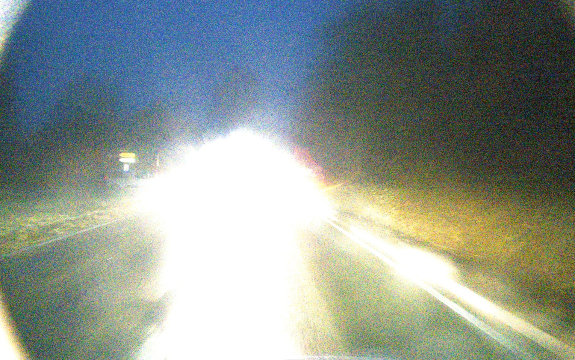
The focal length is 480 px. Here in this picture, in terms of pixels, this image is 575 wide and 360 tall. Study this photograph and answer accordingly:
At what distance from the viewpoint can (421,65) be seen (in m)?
21.4

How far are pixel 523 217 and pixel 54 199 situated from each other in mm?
21559

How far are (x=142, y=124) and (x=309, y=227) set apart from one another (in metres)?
20.5

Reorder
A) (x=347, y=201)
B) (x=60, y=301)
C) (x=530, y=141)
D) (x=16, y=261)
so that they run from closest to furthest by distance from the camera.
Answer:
(x=60, y=301) → (x=16, y=261) → (x=530, y=141) → (x=347, y=201)

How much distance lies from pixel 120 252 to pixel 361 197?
15.6 metres

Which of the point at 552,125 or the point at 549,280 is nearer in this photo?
the point at 549,280

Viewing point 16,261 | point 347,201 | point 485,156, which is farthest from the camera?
point 347,201

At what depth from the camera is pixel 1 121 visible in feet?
69.3

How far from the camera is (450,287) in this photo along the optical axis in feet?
23.2

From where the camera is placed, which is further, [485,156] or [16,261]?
[485,156]

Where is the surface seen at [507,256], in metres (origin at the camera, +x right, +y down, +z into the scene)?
(3.79, 1.33, 8.49)

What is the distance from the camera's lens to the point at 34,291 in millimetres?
6346

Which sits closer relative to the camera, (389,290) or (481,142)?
(389,290)

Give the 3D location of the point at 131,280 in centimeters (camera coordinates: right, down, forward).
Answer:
(-238, 145, 715)

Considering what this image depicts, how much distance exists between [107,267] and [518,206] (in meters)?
8.28

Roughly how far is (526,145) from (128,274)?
10.7 metres

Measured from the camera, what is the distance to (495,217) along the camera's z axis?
1051cm

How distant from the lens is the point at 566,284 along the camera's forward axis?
6565 mm

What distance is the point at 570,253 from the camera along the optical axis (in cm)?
725

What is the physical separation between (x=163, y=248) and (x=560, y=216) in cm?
772

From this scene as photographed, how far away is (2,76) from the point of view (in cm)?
2157

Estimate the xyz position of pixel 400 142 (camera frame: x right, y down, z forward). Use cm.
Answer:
(607, -187, 2716)

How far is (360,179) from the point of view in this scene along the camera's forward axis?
32110 mm
